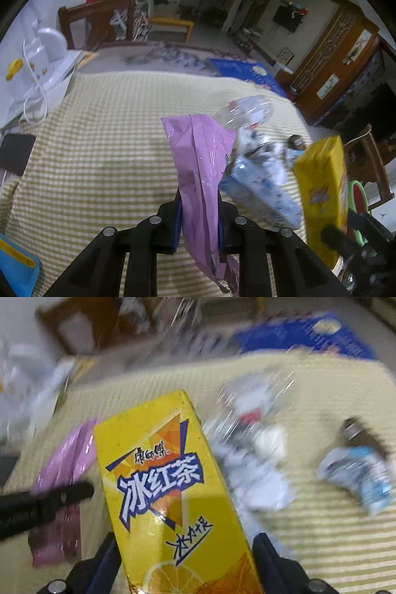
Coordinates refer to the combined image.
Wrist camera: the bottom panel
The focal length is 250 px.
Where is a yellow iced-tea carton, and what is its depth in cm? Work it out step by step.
Pixel: (177, 519)
Edge pixels: (120, 552), (236, 513)
Size in the image = sqrt((236 - 120)^2 + (552 - 513)^2) = 122 px
Real size: about 5.6 cm
Distance from the camera = focal length * real size / size in the image = 250 * 5.6 / 122 = 11.5 cm
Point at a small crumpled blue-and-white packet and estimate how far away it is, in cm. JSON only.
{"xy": [359, 475], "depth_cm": 20.0}
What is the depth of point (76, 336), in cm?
76.0
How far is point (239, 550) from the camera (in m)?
0.102
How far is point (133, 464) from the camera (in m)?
0.120
